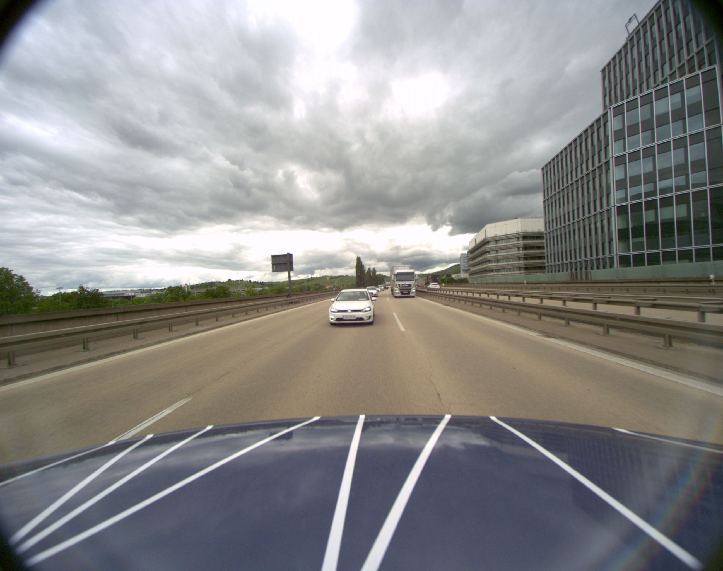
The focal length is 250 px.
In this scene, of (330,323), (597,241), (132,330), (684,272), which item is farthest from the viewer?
(597,241)

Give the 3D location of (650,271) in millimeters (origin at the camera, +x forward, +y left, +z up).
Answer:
(19781, -22411, 1275)

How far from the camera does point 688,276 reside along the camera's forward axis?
17541 millimetres

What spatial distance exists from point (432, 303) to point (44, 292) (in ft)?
317

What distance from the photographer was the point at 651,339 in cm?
498

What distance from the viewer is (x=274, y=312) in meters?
16.5

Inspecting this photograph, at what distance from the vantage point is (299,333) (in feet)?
30.7

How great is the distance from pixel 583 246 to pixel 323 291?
5391cm

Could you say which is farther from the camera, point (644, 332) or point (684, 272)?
point (684, 272)

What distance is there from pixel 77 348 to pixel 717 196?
6705 centimetres

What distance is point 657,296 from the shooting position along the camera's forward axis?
1771 cm

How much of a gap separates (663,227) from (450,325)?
5414 cm

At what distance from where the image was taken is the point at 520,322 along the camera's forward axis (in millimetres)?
9716

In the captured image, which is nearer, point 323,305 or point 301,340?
point 301,340

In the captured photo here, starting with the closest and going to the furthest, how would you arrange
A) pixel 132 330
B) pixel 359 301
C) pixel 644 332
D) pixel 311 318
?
1. pixel 644 332
2. pixel 132 330
3. pixel 359 301
4. pixel 311 318

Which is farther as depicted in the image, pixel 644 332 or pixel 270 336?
pixel 270 336

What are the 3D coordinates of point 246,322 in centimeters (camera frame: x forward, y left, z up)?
(1276, 583, -170)

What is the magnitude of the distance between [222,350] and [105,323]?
4.19m

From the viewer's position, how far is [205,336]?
937 centimetres

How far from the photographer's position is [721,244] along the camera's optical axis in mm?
35862

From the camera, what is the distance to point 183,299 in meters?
79.9

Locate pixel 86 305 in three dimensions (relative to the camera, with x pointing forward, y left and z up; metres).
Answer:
(74.59, 81.34, -4.98)

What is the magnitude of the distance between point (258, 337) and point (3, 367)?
522cm
